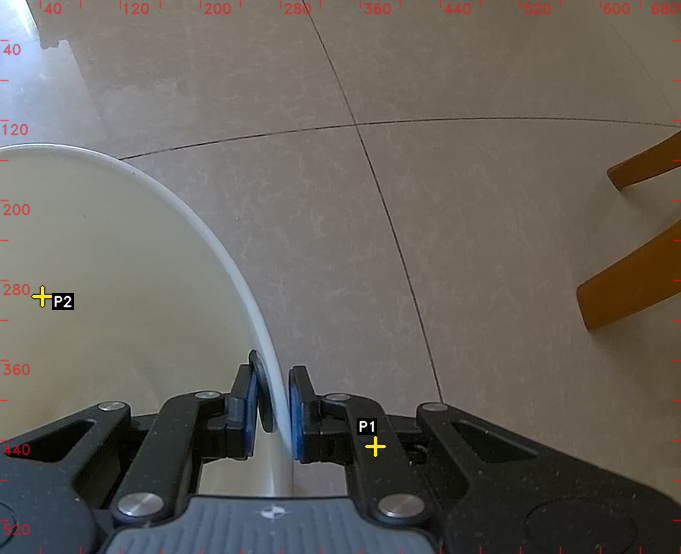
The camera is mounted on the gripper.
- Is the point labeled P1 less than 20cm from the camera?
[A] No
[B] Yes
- [B]
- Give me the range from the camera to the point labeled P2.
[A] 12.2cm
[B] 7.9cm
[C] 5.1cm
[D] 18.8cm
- [D]
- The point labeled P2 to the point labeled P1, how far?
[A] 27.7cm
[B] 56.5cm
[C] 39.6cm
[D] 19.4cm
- [D]
